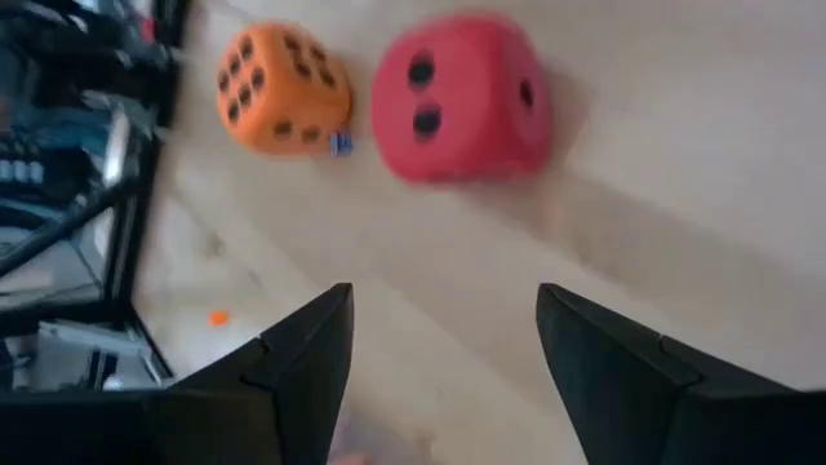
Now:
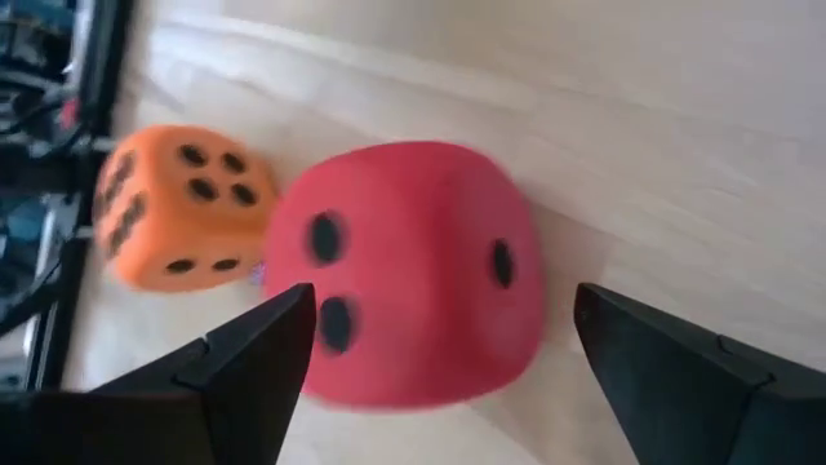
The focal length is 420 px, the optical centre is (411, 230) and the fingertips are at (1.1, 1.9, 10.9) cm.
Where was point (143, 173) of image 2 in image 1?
[260, 53]
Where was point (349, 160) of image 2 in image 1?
[431, 26]
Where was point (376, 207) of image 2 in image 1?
[454, 51]
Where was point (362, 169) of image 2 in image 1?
[441, 30]
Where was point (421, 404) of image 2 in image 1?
[474, 175]
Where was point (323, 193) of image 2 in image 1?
[418, 44]
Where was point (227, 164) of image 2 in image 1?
[314, 54]
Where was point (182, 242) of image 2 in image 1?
[291, 105]
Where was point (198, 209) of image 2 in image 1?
[300, 81]
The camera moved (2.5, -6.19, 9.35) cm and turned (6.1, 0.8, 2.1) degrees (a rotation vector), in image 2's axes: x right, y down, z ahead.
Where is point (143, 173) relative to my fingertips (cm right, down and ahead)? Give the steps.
Match in image 1: (260, 53)
Lens distortion: small
With the camera's turn undone = (260, 53) rotated by (-6.1, -0.8, -2.1) degrees = (254, 108)
Disparity in x = 254 - 143 = 111 px
Pixels from centre = 254 - 411 = -157 px
Depth = (focal length × move right - pixels from centre × move ahead) / disparity = (420 × 2.5 - (-157) × 9.35) / 111 = (1050 - (-1467.95)) / 111 = 2517.95 / 111 = 22.7 cm
Right of the camera = (x - centre x) × depth / focal length = (143 - 411) × 22.7 / 420 = -14.5 cm
Down from the camera = (y - centre y) × depth / focal length = (173 - 230) × 22.7 / 420 = -3.1 cm
From the fingertips = (right, down, depth) - fingertips = (-14.5, -3.1, 22.7) - (1.1, 1.9, 10.9) = (-15.6, -5.0, 11.8) cm
Between the fingers? no
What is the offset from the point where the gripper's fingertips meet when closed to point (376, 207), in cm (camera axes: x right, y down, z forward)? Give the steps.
Match in image 1: (454, 51)
Lens distortion: small
With the camera's turn undone = (454, 51) rotated by (-6.1, -0.8, -2.1) degrees = (441, 101)
Disparity in y = 101 - 207 = -106 px
Pixels from centre = 101 - 230 = -129 px
Depth = (focal length × move down - pixels from centre × move ahead) / disparity = (420 × (-6.19) - (-129) × 9.35) / (-106) = (-2599.8 - (-1206.15)) / (-106) = -1393.65 / (-106) = 13.1 cm
Right of the camera = (x - centre x) × depth / focal length = (376 - 411) × 13.1 / 420 = -1.1 cm
Down from the camera = (y - centre y) × depth / focal length = (207 - 230) × 13.1 / 420 = -0.7 cm
From the fingertips = (right, down, depth) - fingertips = (-1.1, -0.7, 13.1) - (1.1, 1.9, 10.9) = (-2.2, -2.6, 2.2) cm
Between the fingers? no
